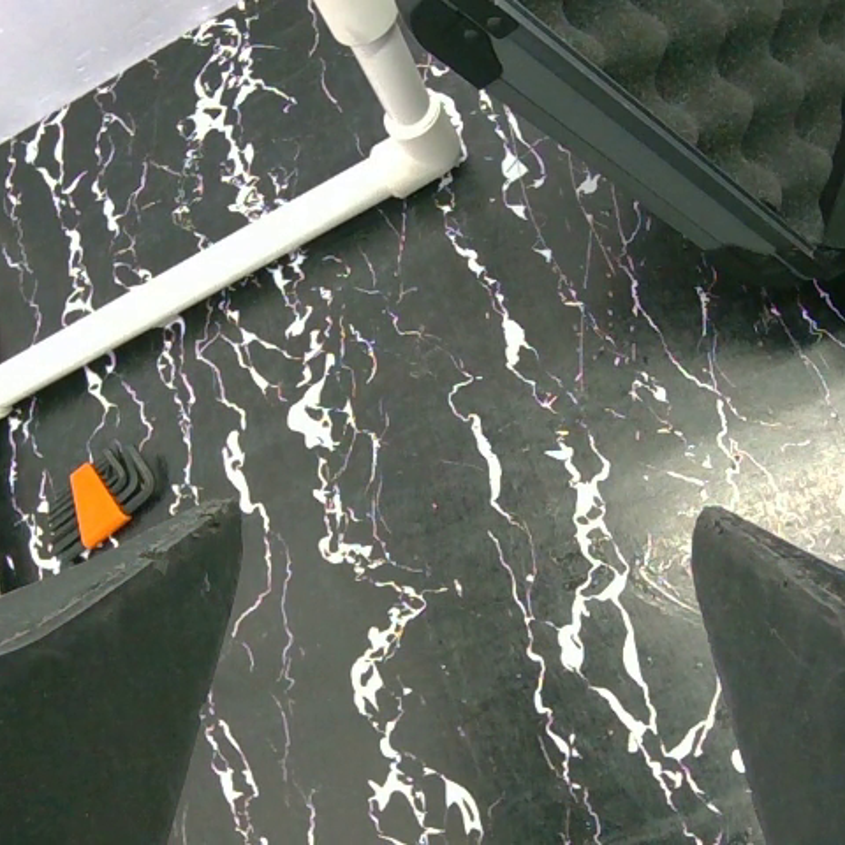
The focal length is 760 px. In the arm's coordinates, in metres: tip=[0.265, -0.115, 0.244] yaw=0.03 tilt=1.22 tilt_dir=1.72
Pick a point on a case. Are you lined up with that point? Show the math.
Case: at (761, 113)
Spot straight below the gripper: (612, 620)
Offset right in the picture ≈ 0.084 m
Offset up in the picture ≈ 0.192 m
Picture right, in the arm's axes = (cos(yaw), sin(yaw)) = (cos(0.03), sin(0.03)) = (1.000, 0.030)
Picture up, in the arm's axes = (-sin(yaw), cos(yaw)) = (-0.030, 1.000)
Move = offset right * picture right + offset up * picture up = 0.084 * (1.000, 0.030) + 0.192 * (-0.030, 1.000) = (0.078, 0.195) m
Goal = tip + move = (0.265, -0.115) + (0.078, 0.195) = (0.343, 0.080) m
Length of the move = sqrt(0.078^2 + 0.195^2) = 0.210 m
Lined up (within 0.02 m)? 0.210 >= 0.02, so no
